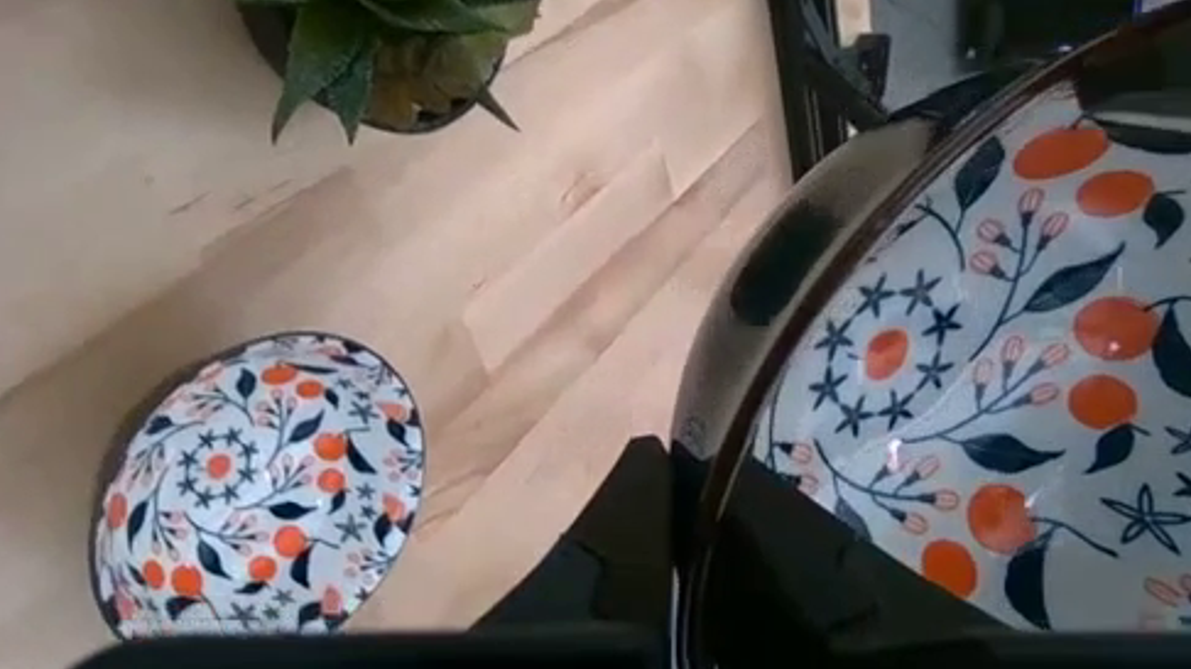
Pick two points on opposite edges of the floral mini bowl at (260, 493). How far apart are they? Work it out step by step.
Physical span ≈ 10.9 cm
Edges: (104, 488), (422, 479)
Span in pixels = √((422 - 104)² + (488 - 479)²) = 318 px
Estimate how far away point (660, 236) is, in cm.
52.9
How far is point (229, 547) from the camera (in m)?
0.304
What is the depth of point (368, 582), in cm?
31.1
